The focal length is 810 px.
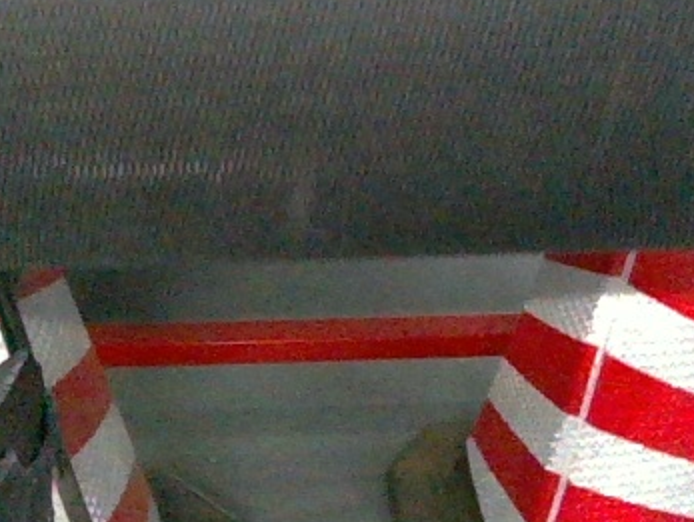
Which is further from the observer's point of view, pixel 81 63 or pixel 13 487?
pixel 81 63

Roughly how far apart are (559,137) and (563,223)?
17 millimetres

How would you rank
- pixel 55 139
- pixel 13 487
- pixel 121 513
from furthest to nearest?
1. pixel 121 513
2. pixel 55 139
3. pixel 13 487

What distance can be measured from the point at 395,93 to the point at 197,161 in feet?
0.13

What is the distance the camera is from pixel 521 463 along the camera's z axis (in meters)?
0.76

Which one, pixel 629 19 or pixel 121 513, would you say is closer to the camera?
pixel 629 19

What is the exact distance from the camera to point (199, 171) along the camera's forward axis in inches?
5.94

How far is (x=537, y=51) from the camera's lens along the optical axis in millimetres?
155

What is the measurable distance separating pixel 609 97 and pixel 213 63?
7.6 centimetres

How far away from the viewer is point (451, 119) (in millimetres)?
153

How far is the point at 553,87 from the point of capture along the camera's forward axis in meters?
0.15

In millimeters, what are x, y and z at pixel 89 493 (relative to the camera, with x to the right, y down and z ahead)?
(-182, 163, 578)

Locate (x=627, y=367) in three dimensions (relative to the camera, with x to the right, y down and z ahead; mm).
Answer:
(216, 81, 643)

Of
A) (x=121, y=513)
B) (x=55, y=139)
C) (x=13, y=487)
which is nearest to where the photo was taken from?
(x=13, y=487)

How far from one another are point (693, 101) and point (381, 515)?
2.914 feet

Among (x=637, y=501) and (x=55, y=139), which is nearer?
(x=55, y=139)

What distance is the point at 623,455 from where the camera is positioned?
686mm

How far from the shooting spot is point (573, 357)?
26.23 inches

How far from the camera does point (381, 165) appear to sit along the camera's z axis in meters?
0.15

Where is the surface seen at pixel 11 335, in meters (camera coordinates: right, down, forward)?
(-0.203, 0.045, 0.486)

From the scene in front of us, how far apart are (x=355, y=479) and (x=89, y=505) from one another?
499mm

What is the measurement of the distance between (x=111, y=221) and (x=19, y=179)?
0.02 m

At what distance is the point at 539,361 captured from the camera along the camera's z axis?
0.74 meters
